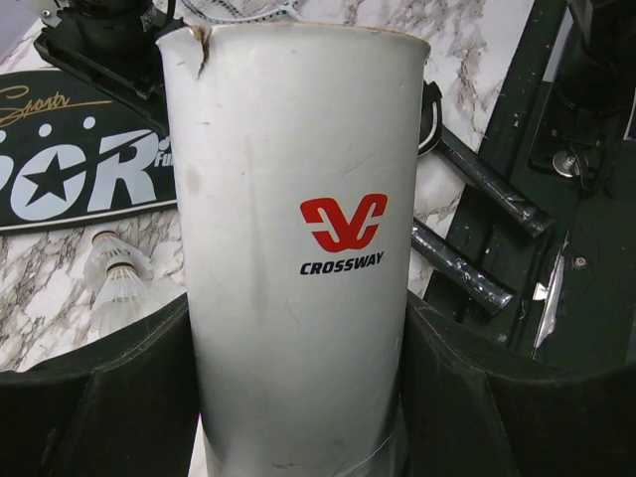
Question: What's farther from the viewpoint: the point at (65, 379) or the point at (23, 289)?
1: the point at (23, 289)
2: the point at (65, 379)
Answer: 1

Question: Distance of the point at (489, 323) from the lens?
1: 0.605m
2: 2.026m
3: 0.331m
4: 1.107m
Answer: 3

Question: Would you say the point at (164, 323) is behind the point at (291, 162), depth-wise, from the camera's view?
1: Yes
2: No
Answer: 1

Question: Compute the norm of the vector from the point at (201, 251) to the point at (164, 323).
1: 0.011m
2: 0.029m
3: 0.018m
Answer: 2

Question: Distance, the point at (533, 169) to the point at (65, 379)?
1: 0.264m
2: 0.408m
Answer: 2

